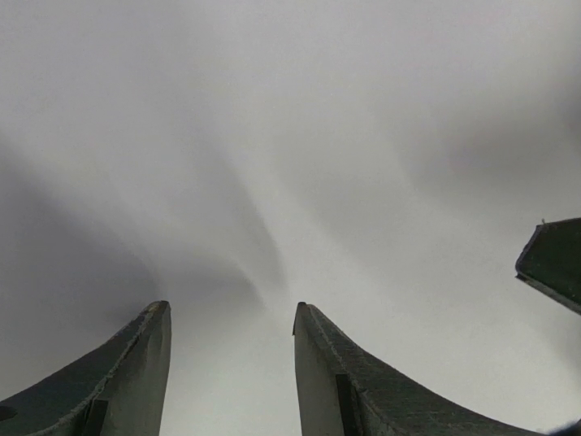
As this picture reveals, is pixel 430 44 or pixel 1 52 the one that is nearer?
pixel 1 52

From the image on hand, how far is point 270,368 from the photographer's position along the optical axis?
0.589 feet

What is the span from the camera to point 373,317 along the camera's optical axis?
0.691 feet

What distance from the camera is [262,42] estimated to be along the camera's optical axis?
151mm

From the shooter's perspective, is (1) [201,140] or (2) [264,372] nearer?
(1) [201,140]

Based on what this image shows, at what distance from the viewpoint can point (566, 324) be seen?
1.110 ft

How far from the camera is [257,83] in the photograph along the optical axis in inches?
5.99

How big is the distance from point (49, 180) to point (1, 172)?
1.1cm

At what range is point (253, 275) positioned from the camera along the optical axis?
0.166 metres

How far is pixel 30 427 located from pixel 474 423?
0.189ft

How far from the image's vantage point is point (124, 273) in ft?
0.448

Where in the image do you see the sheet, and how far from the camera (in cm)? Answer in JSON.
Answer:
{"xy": [194, 99], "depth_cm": 14.0}

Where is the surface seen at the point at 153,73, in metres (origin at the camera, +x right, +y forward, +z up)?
(-0.034, 0.131, 0.036)

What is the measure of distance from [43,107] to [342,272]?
0.382ft

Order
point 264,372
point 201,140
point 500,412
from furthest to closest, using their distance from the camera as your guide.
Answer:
point 500,412
point 264,372
point 201,140

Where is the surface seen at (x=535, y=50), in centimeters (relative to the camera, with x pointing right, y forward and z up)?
(10.4, 24.4, 7.2)

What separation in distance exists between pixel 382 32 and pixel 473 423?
0.140m

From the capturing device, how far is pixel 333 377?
0.091 metres
